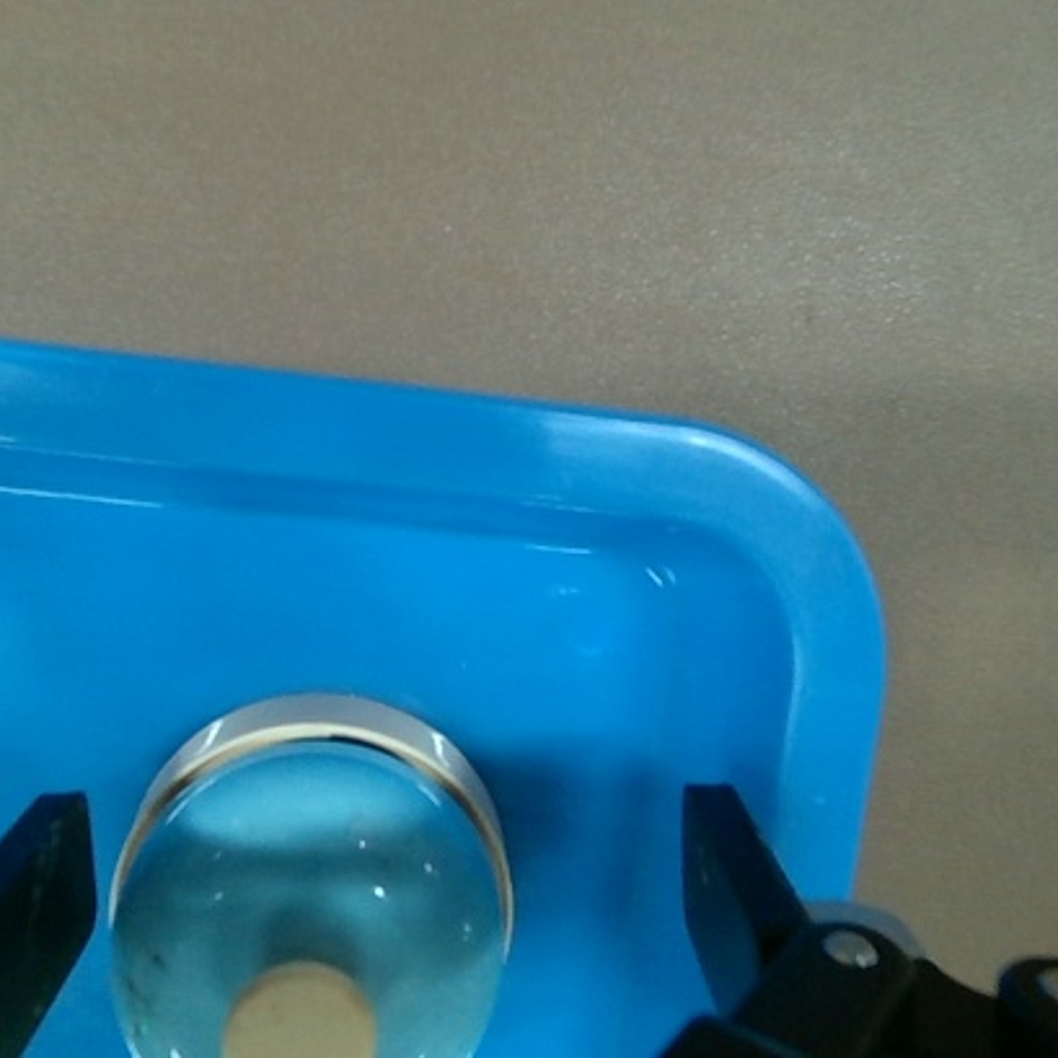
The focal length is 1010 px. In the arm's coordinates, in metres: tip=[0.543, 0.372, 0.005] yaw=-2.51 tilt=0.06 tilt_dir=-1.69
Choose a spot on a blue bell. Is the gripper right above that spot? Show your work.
Blue bell: at (314, 878)
Spot straight below the gripper: (387, 805)
Offset right in the picture ~ -0.010 m
Offset up in the picture ~ 0.002 m
Picture right, in the arm's axes = (cos(yaw), sin(yaw)) = (cos(-2.51), sin(-2.51)) = (-0.807, -0.590)
Picture up, in the arm's axes = (-sin(yaw), cos(yaw)) = (0.590, -0.807)
Move = offset right * picture right + offset up * picture up = -0.010 * (-0.807, -0.590) + 0.002 * (0.590, -0.807) = (0.009, 0.004) m
Target = tip + move = (0.543, 0.372) + (0.009, 0.004) = (0.552, 0.376) m
Length of the move = sqrt(0.009**2 + 0.004**2) = 0.010 m
Lined up (within 0.02 m)? 0.010 < 0.02, so yes
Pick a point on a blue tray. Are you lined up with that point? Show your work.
Blue tray: at (759, 567)
Spot straight below the gripper: (387, 805)
Offset right in the picture ~ 0.053 m
Offset up in the picture ~ 0.043 m
Picture right, in the arm's axes = (cos(yaw), sin(yaw)) = (cos(-2.51), sin(-2.51)) = (-0.807, -0.590)
Picture up, in the arm's axes = (-sin(yaw), cos(yaw)) = (0.590, -0.807)
Move = offset right * picture right + offset up * picture up = 0.053 * (-0.807, -0.590) + 0.043 * (0.590, -0.807) = (-0.017, -0.066) m
Target = tip + move = (0.543, 0.372) + (-0.017, -0.066) = (0.526, 0.306) m
Length of the move = sqrt((-0.017)**2 + (-0.066)**2) = 0.068 m
Lined up (within 0.02 m)? 0.068 >= 0.02, so no
